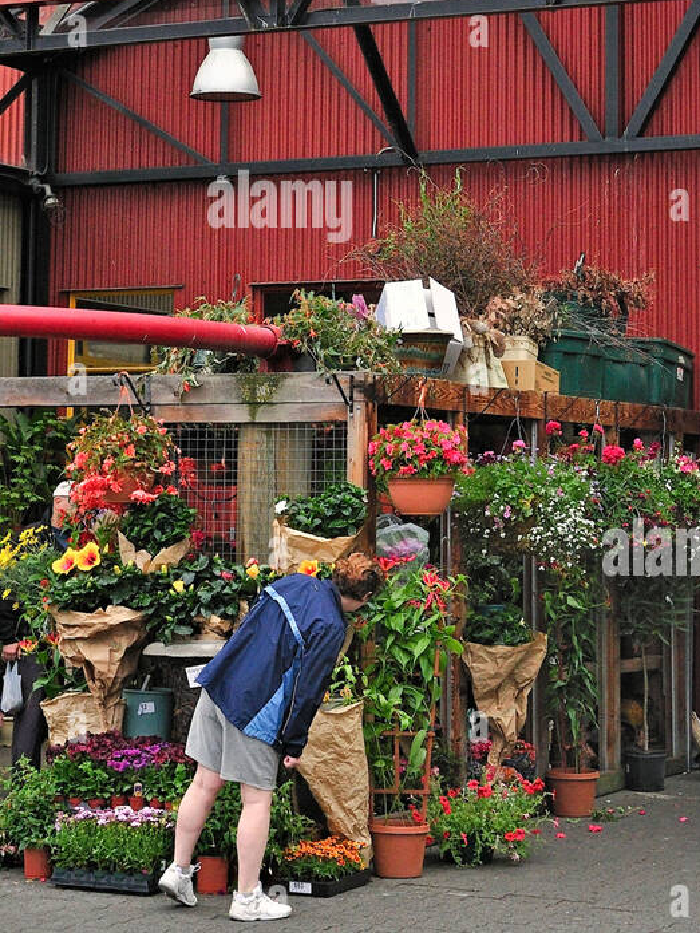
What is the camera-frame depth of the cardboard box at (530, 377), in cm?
1203.9
